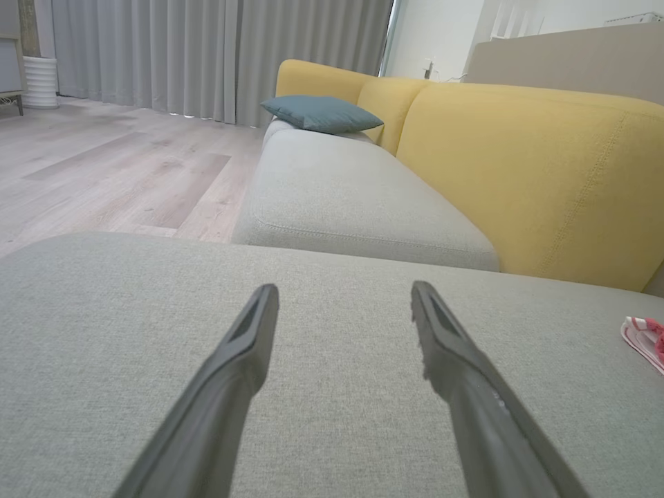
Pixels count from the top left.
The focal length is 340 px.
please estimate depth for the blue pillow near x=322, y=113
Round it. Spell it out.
One hundred sixty-seven centimetres.
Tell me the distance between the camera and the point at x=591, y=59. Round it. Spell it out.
Ninety-seven centimetres.
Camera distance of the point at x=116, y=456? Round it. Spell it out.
Nineteen centimetres.
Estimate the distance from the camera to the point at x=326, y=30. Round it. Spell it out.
Three hundred thirty-one centimetres.
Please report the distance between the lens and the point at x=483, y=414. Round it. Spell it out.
Six centimetres.
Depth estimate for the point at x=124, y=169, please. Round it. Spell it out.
One hundred seventy-five centimetres.
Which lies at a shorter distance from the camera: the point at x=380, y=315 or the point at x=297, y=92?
The point at x=380, y=315.
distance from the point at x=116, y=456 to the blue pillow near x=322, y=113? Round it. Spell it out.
One hundred sixty-seven centimetres.
